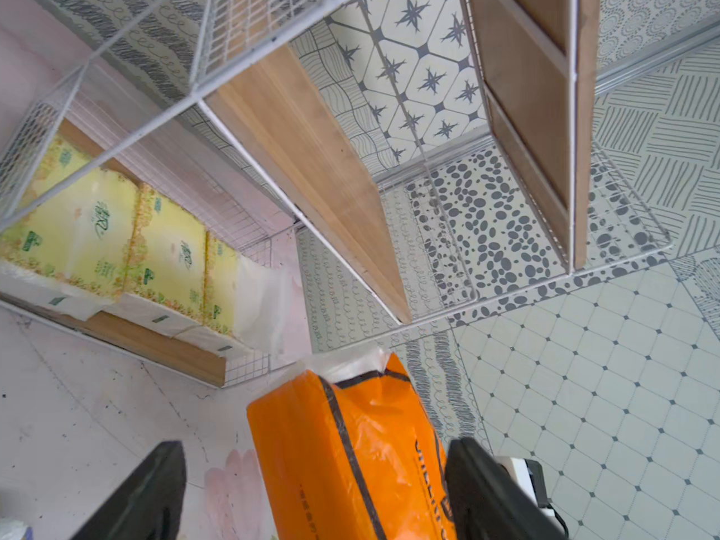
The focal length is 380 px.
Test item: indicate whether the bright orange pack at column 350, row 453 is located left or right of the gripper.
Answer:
right
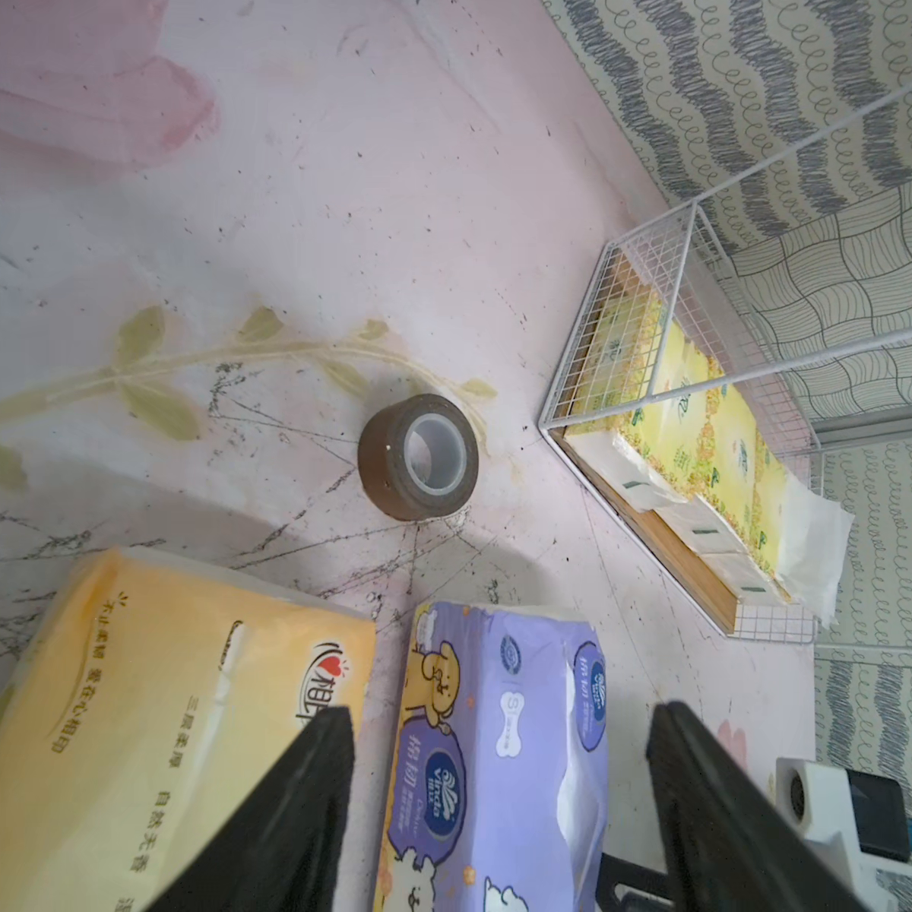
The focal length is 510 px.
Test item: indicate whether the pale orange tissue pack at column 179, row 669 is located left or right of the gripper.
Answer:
left
